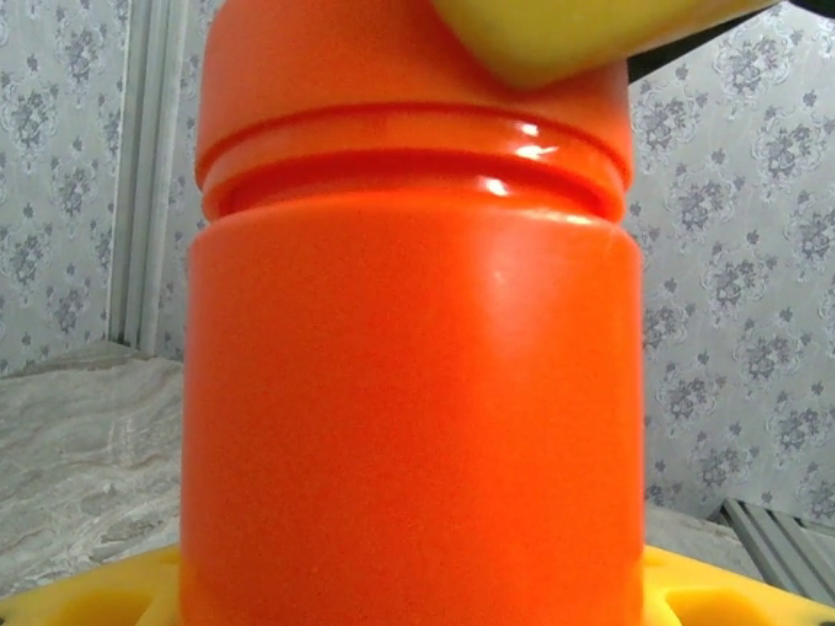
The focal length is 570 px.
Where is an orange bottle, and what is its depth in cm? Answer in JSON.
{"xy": [411, 514], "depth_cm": 5.2}
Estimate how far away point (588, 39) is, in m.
0.043
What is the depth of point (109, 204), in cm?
63.8
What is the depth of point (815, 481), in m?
0.604
